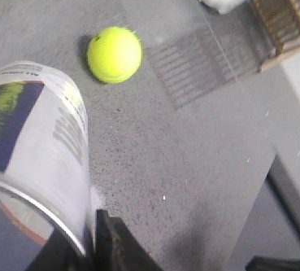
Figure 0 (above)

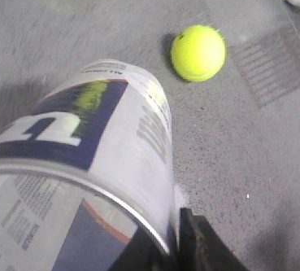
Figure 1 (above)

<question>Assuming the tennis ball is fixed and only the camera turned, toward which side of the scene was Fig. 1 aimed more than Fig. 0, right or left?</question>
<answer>left</answer>
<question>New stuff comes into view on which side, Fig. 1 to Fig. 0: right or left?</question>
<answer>right</answer>
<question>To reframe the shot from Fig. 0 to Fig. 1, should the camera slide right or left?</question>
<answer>left</answer>
